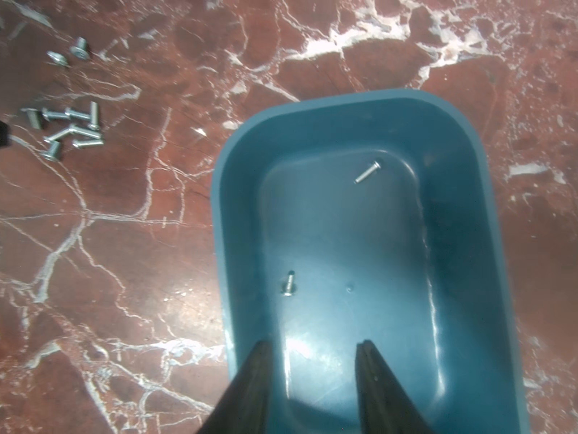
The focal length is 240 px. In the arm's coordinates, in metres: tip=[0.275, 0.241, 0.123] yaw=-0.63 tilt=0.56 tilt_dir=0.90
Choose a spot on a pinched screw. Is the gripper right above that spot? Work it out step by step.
Pinched screw: at (52, 154)
Spot straight below the gripper: (311, 293)
Offset right in the image: about -0.222 m
Offset up in the image: about 0.107 m
Image right, in the arm's axes = (cos(yaw), sin(yaw)) = (cos(-0.63), sin(-0.63)) = (0.808, -0.589)
Image up, in the arm's axes = (-sin(yaw), cos(yaw)) = (0.589, 0.808)
Move = offset right * image right + offset up * image up = -0.222 * (0.808, -0.589) + 0.107 * (0.589, 0.808) = (-0.116, 0.217) m
New position = tip + move = (0.275, 0.241) + (-0.116, 0.217) = (0.159, 0.458) m
Distance to move = sqrt((-0.116)^2 + 0.217^2) = 0.246 m
Lined up (within 0.02 m)? 0.246 >= 0.02, so no
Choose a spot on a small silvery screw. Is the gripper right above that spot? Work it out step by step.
Small silvery screw: at (375, 166)
Spot straight below the gripper: (311, 293)
Offset right in the image: about 0.053 m
Offset up in the image: about 0.099 m
Image right, in the arm's axes = (cos(yaw), sin(yaw)) = (cos(-0.63), sin(-0.63)) = (0.808, -0.589)
Image up, in the arm's axes = (-sin(yaw), cos(yaw)) = (0.589, 0.808)
Move = offset right * image right + offset up * image up = 0.053 * (0.808, -0.589) + 0.099 * (0.589, 0.808) = (0.101, 0.049) m
New position = tip + move = (0.275, 0.241) + (0.101, 0.049) = (0.376, 0.290) m
Distance to move = sqrt(0.101^2 + 0.049^2) = 0.112 m
Lined up (within 0.02 m)? 0.112 >= 0.02, so no
